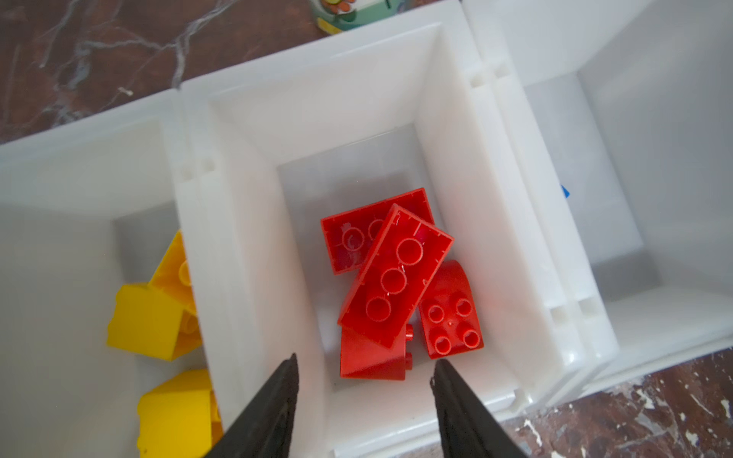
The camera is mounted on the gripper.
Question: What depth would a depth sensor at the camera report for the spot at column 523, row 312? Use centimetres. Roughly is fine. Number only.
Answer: 11

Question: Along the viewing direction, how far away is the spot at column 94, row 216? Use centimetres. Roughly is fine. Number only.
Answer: 15

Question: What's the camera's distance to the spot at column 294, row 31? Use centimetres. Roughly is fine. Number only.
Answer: 19

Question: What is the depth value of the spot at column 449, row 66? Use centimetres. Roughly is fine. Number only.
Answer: 11

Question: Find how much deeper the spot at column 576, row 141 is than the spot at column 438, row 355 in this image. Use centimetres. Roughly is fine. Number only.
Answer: 3

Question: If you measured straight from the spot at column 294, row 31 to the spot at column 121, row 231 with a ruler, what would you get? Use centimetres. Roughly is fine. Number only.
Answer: 18

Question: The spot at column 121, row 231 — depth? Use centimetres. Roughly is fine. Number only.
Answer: 17

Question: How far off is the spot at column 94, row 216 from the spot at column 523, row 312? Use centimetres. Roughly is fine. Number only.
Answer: 23

